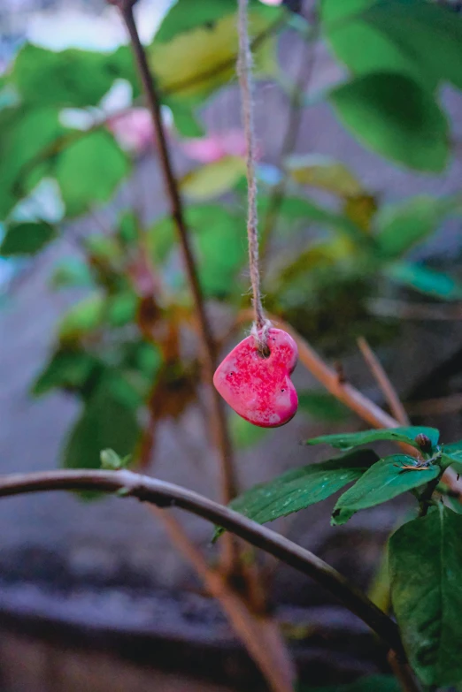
Can you estimate how wide the brown branch located at <332, 379> actually is?
Roughly 0.6 cm

The yellow-green leaf located at <207, 57> is how far from the thin twig located at <288, 140>?
Roughly 5.7 cm

Compare the depth of the brown branch located at <332, 379> and the yellow-green leaf located at <207, 57>. Which is farther?
The yellow-green leaf

What is the distance between the camera and the thin twig located at <288, 140>?
Roughly 32.9 cm

